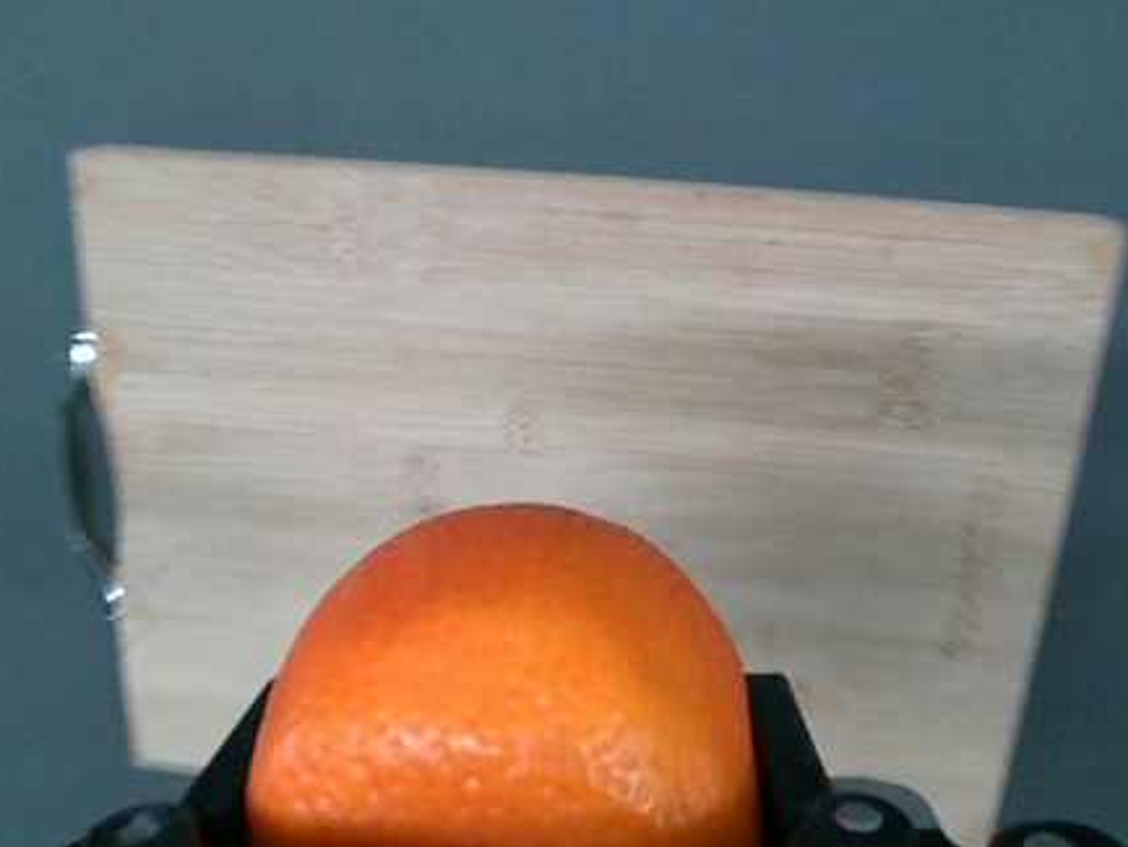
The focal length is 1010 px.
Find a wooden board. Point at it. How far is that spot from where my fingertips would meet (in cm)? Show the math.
Where the fingertips would meet: at (530, 763), depth ≈ 16.4 cm
Wooden board: at (827, 394), depth ≈ 32.5 cm
Forward = object depth - fingertip depth = 32.5 - 16.4 = 16.1 cm
Right of the fingertips ≈ 8.5 cm
Down from the fingertips ≈ -5.8 cm
Straight-line distance = sqrt(forward^2 + right^2 + down^2) = sqrt(16.1^2 + 8.5^2 + (-5.8)^2) = 19.1 cm
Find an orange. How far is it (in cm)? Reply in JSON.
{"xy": [501, 798], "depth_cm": 10.9}
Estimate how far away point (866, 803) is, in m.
0.115
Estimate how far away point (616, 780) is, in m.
0.112
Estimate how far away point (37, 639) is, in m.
0.397
